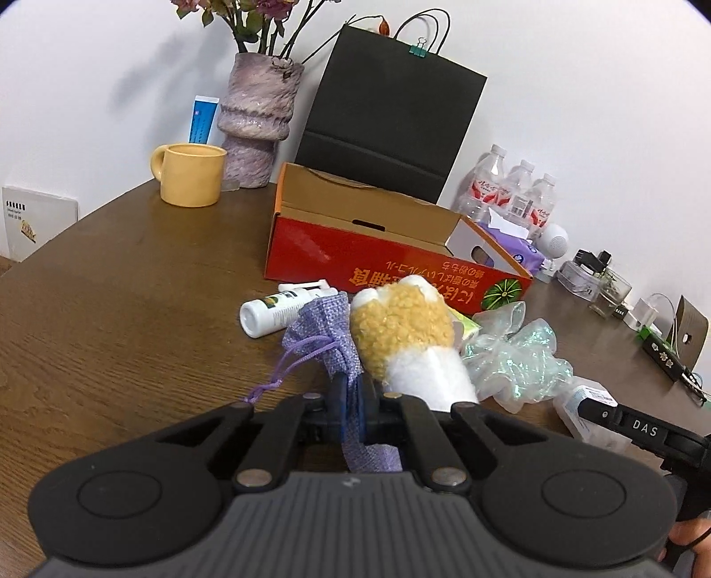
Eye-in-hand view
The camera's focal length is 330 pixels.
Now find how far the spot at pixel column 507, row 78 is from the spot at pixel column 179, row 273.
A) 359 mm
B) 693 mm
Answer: B
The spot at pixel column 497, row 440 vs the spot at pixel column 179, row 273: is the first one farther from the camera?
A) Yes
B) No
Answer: B
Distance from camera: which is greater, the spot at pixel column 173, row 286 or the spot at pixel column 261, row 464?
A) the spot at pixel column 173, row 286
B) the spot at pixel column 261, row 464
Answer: A
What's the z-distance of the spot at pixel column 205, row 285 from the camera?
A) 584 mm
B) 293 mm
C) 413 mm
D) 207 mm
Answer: B
